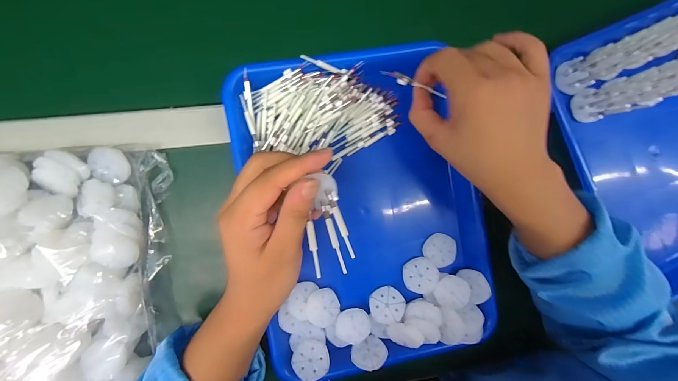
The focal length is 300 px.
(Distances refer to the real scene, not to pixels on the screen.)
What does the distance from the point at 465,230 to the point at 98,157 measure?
0.392 metres

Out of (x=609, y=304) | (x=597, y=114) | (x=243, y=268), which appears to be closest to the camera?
(x=243, y=268)

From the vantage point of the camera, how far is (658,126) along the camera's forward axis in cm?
38.6

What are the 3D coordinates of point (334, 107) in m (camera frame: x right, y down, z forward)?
(-0.005, -0.087, 0.313)

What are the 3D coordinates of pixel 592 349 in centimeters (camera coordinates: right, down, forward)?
(23.6, 14.8, 27.9)

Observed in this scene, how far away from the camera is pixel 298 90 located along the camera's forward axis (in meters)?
0.305

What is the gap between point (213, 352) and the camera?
0.250 metres

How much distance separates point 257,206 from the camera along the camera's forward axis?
216 millimetres

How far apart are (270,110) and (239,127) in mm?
36

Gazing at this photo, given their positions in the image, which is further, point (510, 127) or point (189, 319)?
point (189, 319)

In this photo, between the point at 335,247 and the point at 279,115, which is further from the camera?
the point at 335,247

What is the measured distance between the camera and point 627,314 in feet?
0.857

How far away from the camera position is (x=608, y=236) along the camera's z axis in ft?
0.826

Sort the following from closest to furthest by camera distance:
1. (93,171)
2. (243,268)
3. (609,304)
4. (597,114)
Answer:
(243,268) → (609,304) → (93,171) → (597,114)

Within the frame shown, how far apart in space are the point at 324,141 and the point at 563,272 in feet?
0.841

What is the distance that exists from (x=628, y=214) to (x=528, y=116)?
268 mm

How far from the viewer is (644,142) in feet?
1.238

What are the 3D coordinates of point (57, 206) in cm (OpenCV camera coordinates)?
(-26.8, 1.6, 28.5)

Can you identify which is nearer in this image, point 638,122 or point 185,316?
point 185,316

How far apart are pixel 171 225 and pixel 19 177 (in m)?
0.134

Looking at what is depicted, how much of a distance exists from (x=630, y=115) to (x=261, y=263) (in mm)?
466

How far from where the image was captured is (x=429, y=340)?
314 millimetres

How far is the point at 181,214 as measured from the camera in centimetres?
32.9
